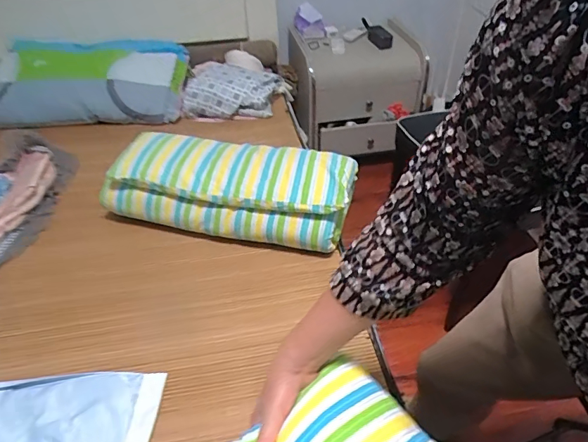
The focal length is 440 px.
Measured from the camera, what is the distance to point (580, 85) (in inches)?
9.13

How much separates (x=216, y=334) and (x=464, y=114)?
582 mm

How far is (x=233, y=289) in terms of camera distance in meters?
0.85

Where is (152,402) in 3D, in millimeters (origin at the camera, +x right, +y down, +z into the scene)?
(-221, 284, 684)

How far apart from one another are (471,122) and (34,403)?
716mm

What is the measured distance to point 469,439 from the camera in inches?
37.27

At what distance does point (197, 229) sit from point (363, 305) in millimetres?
574

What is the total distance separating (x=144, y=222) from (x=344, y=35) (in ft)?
3.73

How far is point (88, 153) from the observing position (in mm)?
1240

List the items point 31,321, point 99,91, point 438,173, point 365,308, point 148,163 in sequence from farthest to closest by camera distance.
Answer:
point 99,91
point 148,163
point 31,321
point 365,308
point 438,173

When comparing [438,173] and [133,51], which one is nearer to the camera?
[438,173]

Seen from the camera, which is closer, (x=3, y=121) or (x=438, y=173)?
(x=438, y=173)

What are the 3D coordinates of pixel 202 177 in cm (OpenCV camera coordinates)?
(-19.2, -9.2, 91.3)

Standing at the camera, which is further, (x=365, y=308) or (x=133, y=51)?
(x=133, y=51)

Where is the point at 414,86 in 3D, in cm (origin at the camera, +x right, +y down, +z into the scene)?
(46.2, -51.4, 167.6)

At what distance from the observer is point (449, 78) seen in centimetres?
185.0

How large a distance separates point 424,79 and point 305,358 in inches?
56.60

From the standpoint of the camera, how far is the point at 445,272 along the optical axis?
42.1cm

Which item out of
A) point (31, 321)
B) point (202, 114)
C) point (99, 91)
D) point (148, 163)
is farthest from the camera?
point (202, 114)

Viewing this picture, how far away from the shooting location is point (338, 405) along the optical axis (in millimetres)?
462

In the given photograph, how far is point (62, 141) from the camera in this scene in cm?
123.0

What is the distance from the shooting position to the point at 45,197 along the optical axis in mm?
1065

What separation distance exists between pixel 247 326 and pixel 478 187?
1.760ft
